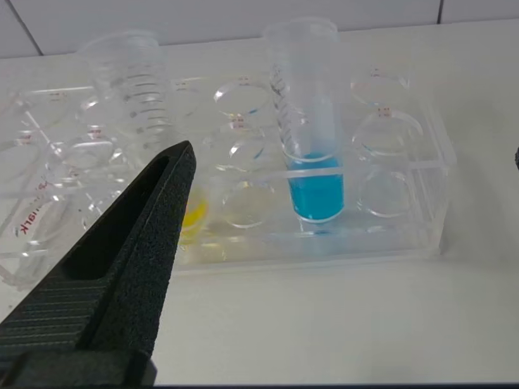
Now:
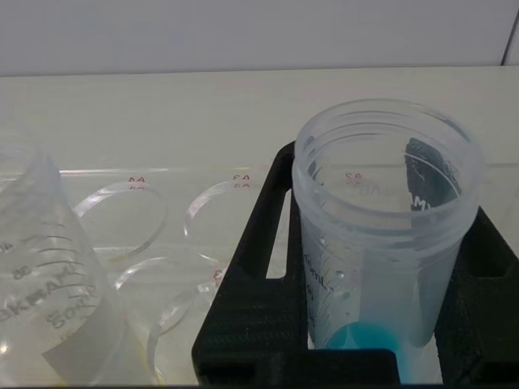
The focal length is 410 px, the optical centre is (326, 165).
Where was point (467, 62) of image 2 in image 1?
[415, 24]
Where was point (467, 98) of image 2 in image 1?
[413, 50]
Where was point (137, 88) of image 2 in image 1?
[160, 56]
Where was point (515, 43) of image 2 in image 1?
[450, 6]
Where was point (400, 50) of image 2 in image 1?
[361, 17]
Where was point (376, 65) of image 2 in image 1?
[344, 30]
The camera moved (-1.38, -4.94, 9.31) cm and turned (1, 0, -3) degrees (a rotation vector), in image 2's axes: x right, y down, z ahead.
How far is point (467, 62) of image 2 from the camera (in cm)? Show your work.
In image 1: (415, 24)
Lens distortion: small
Without the rotation = (415, 24) rotated by (-1, 0, 3) degrees = (422, 37)
Disparity in x = 422 - 467 = -45 px
Pixels from centre = 422 - 326 = 96 px
Depth = (focal length · move right - pixels from centre · move ahead) / disparity = (410 · (-1.38) - 96 · 9.31) / (-45) = (-565.8 - 893.76) / (-45) = -1459.56 / (-45) = 32.4 cm
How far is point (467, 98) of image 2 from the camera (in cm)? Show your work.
In image 1: (413, 50)
Lens distortion: small
Without the rotation = (413, 50) rotated by (-1, 0, 3) degrees = (418, 62)
Disparity in x = 418 - 467 = -49 px
Pixels from centre = 418 - 326 = 92 px
Depth = (focal length · move right - pixels from centre · move ahead) / disparity = (410 · (-1.38) - 92 · 9.31) / (-49) = (-565.8 - 856.52) / (-49) = -1422.32 / (-49) = 29.0 cm
